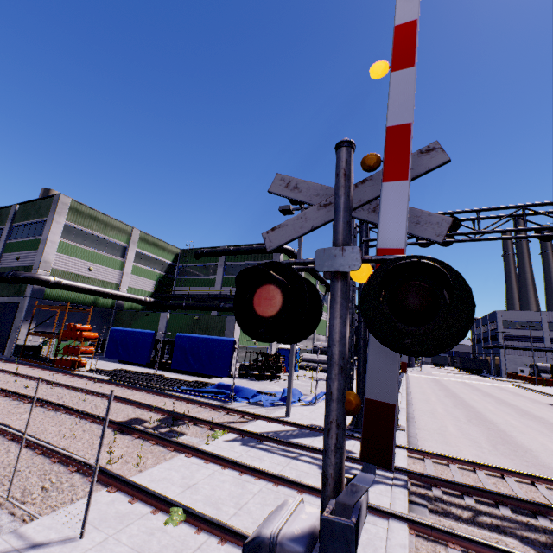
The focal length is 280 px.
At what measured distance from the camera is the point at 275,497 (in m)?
5.63

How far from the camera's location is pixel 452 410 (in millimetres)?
18016

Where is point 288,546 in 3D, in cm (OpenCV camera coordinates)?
(8, 194, 198)

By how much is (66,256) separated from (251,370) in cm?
2101

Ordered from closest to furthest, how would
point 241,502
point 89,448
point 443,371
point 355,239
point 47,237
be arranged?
point 241,502 → point 89,448 → point 355,239 → point 47,237 → point 443,371

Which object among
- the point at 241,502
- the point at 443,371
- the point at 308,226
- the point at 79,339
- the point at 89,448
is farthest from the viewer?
the point at 443,371

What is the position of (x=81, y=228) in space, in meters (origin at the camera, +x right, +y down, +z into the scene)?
(-19.82, -4.88, 28.12)

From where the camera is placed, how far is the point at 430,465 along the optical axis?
830 cm

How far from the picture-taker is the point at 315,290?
114 inches

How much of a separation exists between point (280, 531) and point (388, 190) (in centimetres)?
294

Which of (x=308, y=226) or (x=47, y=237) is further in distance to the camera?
(x=47, y=237)

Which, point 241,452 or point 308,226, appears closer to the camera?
point 308,226

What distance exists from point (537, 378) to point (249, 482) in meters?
62.7

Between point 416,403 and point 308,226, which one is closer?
point 308,226

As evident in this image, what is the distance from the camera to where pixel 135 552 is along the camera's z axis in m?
3.91

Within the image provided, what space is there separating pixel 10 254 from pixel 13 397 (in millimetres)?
24630

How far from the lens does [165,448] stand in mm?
7559

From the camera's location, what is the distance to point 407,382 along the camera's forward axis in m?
32.8

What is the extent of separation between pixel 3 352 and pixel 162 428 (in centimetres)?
2434

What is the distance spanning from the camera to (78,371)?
1908 cm

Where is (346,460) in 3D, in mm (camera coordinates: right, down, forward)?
(1981, 5165, 7777)

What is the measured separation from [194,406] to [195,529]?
26.6 feet

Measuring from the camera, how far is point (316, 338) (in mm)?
47094
